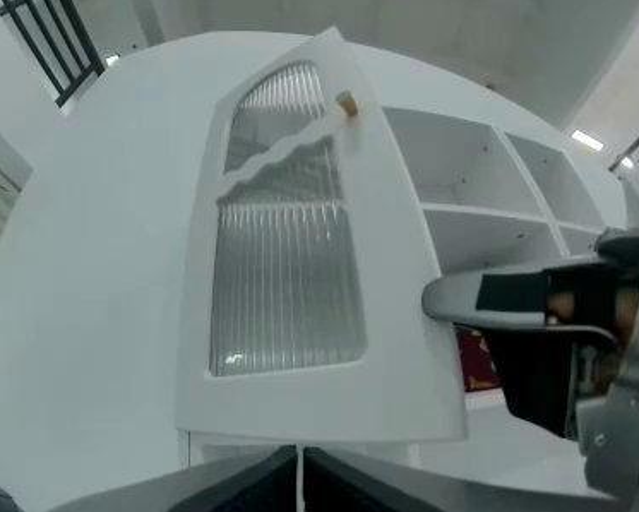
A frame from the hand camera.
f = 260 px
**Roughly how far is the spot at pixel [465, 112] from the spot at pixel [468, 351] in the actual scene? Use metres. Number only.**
1.143

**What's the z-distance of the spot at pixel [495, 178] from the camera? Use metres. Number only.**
0.643

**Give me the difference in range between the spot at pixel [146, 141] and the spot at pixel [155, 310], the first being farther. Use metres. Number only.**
0.305

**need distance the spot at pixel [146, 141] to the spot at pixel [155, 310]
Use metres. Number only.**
0.655

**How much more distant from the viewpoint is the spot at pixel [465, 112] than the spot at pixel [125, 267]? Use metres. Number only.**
0.589

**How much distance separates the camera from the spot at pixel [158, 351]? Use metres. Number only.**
0.444

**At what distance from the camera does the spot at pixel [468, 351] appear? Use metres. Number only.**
0.504

